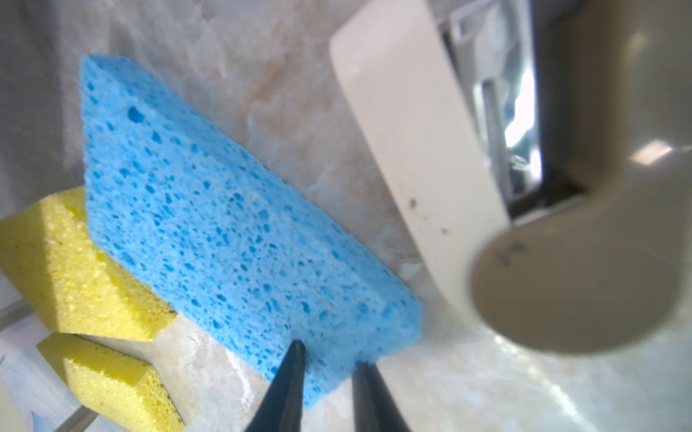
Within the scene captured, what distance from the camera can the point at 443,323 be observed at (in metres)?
0.083

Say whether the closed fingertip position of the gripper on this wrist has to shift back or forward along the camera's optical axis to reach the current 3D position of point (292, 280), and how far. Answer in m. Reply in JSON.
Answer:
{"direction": "back", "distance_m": 0.022}

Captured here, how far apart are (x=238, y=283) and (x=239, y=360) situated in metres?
0.080

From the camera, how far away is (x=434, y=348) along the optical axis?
0.088m

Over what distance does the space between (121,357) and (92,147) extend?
0.606 ft

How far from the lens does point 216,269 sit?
0.266 feet

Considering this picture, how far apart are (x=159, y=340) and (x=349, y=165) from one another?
0.172 m

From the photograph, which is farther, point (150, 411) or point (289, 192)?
point (150, 411)

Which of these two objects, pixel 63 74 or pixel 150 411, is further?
pixel 150 411

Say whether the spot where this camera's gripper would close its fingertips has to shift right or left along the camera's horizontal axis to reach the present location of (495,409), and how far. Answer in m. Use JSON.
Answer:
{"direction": "right", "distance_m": 0.060}

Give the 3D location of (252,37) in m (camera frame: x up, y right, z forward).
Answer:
(0.046, -0.022, 0.067)

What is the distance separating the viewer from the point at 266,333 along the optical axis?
8.7 cm

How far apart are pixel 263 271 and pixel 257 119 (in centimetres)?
4.4

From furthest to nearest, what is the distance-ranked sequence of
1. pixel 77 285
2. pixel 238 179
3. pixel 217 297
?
pixel 77 285 → pixel 217 297 → pixel 238 179

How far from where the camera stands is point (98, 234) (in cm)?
9.3

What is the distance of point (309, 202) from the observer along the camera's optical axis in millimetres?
79

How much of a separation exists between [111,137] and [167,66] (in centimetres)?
2.8

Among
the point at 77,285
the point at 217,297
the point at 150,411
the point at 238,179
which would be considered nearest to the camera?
the point at 238,179

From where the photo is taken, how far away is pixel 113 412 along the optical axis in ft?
0.673

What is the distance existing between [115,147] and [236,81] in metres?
0.041

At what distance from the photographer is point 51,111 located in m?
0.105

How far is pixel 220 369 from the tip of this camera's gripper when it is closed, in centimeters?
9.3

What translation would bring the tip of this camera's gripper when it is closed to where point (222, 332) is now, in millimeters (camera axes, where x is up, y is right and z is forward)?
(8, -43, 0)

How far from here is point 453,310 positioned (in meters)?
0.079

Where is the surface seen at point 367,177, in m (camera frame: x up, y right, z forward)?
(0.011, 0.011, 0.071)

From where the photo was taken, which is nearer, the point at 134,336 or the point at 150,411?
the point at 134,336

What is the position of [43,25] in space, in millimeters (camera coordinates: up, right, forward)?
(65, -105, 88)
